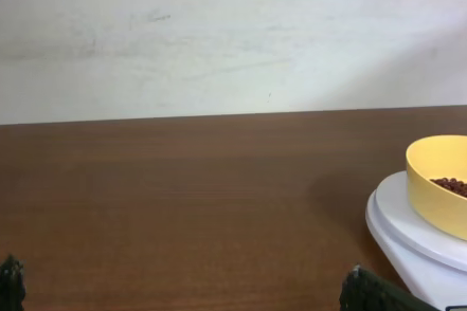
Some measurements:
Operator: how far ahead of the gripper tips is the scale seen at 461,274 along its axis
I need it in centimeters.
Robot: Around 13.0 cm
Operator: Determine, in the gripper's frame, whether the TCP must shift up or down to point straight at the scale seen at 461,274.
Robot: Down
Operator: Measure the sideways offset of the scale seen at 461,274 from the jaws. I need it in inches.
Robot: Right by 8.4 in
